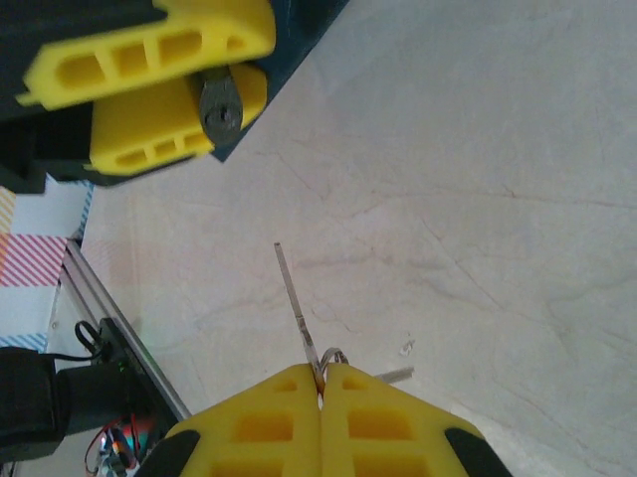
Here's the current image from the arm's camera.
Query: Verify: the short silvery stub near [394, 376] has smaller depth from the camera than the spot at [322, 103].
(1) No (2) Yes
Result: 2
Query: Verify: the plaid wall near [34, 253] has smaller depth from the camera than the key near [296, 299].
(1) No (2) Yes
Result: 1
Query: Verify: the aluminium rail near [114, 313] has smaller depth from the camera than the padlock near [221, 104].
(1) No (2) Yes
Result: 1
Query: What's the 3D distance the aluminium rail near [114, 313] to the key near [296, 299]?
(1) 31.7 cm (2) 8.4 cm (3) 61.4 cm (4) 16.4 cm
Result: 1
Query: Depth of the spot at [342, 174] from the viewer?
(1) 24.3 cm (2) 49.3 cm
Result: 1
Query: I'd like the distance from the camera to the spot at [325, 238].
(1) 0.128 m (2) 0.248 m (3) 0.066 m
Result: 2
